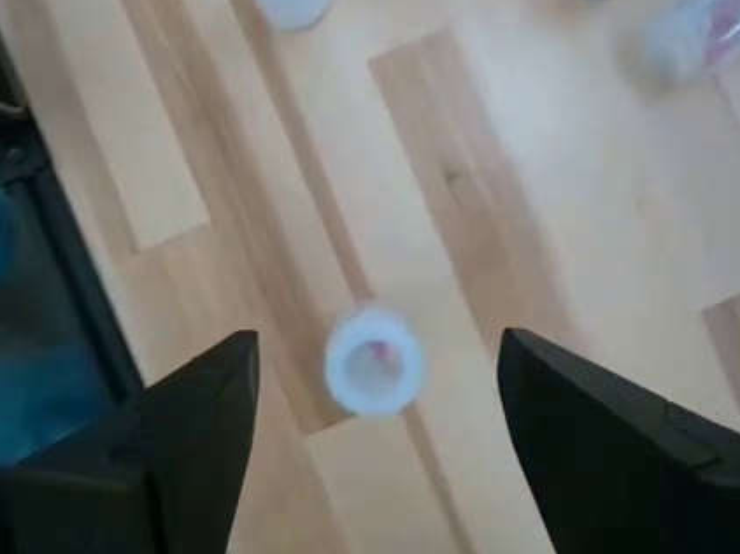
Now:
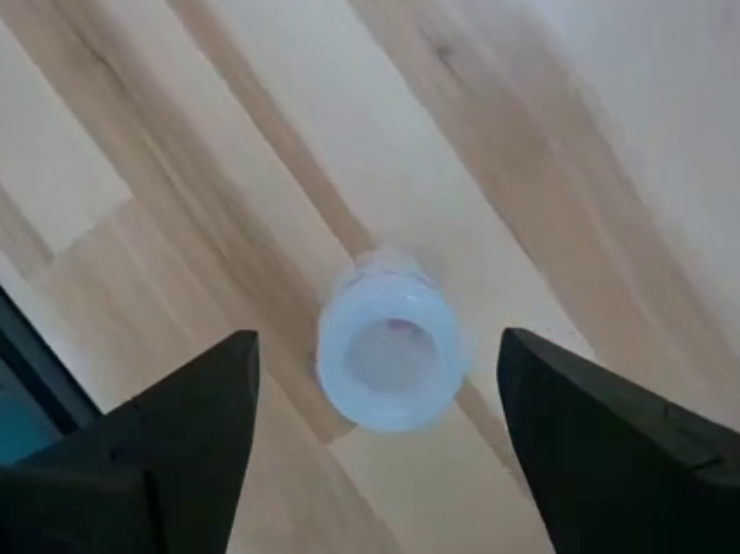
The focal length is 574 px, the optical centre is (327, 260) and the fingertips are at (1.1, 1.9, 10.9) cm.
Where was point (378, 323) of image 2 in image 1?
[371, 344]
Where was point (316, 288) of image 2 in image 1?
[325, 318]
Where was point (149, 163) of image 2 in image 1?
[227, 203]
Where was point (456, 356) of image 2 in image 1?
[416, 378]
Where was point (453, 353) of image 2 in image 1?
[414, 375]
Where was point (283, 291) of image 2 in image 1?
[301, 315]
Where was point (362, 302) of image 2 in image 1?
[364, 328]
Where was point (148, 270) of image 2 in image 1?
[205, 278]
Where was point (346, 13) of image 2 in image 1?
[392, 138]
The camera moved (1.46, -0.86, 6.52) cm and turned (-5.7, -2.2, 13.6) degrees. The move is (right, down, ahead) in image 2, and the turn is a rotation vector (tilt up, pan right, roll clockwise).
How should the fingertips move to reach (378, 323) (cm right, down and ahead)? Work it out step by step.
Same point in image 1: (371, 344)
Lens distortion: small
Corrected for the turn = (371, 344) rotated by (5.7, 2.2, -13.6) degrees = (404, 272)
Disparity in y = 272 - 323 = -51 px
Pixels from centre = 272 - 260 = 12 px
Depth = (focal length × move down - pixels from centre × move ahead) / disparity = (574 × (-0.86) - 12 × 6.52) / (-51) = (-493.64 - 78.24) / (-51) = -571.88 / (-51) = 11.2 cm
Right of the camera = (x - centre x) × depth / focal length = (378 - 327) × 11.2 / 574 = 1.0 cm
Down from the camera = (y - centre y) × depth / focal length = (323 - 260) × 11.2 / 574 = 1.2 cm
From the fingertips = (right, down, depth) - fingertips = (1.0, 1.2, 11.2) - (1.1, 1.9, 10.9) = (-0.1, -0.7, 0.3) cm
Between the fingers? yes
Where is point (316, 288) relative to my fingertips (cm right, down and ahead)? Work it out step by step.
Same point in image 1: (325, 318)
Lens distortion: small
Corrected for the turn = (325, 318) rotated by (5.7, 2.2, -13.6) degrees = (354, 258)
Disparity in x = 354 - 316 = 38 px
Pixels from centre = 354 - 327 = 27 px
Depth = (focal length × move right - pixels from centre × move ahead) / disparity = (574 × 1.46 - 27 × 6.52) / 38 = (838.04 - 176.04) / 38 = 662 / 38 = 17.4 cm
Right of the camera = (x - centre x) × depth / focal length = (316 - 327) × 17.4 / 574 = -0.3 cm
Down from the camera = (y - centre y) × depth / focal length = (288 - 260) × 17.4 / 574 = 0.8 cm
From the fingertips = (right, down, depth) - fingertips = (-0.3, 0.8, 17.4) - (1.1, 1.9, 10.9) = (-1.4, -1.1, 6.5) cm
Between the fingers? no
